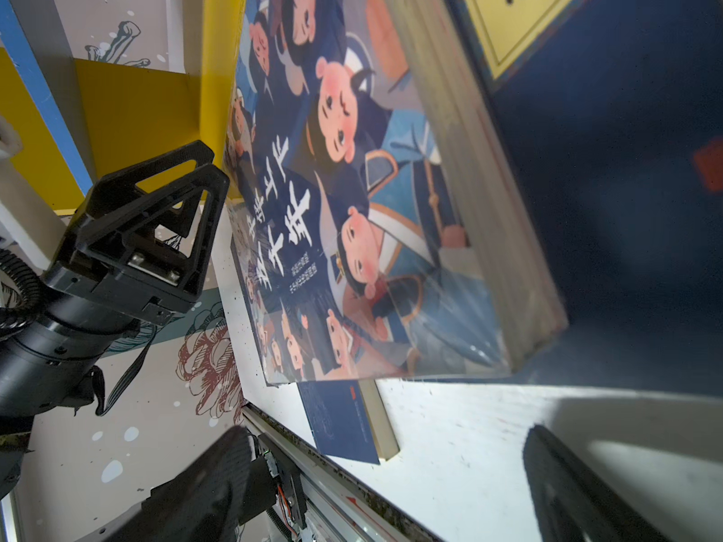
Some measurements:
Prompt: The spot at pixel (x=485, y=122) — depth? (in centimetres) Answer in JSON.
Response: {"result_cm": 7.1}

Prompt: Depth estimate for the spot at pixel (x=400, y=415), please. (in centimetres) Answer in JSON.
Response: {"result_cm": 16.9}

Prompt: What's the distance between the spot at pixel (x=400, y=415) and the spot at pixel (x=578, y=234)? (in centimetres) Answer in JSON.
Response: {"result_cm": 13.5}

Prompt: Does the gap between the lens and the spot at pixel (x=647, y=102) exceed 10 cm? Answer in JSON.
Response: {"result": false}

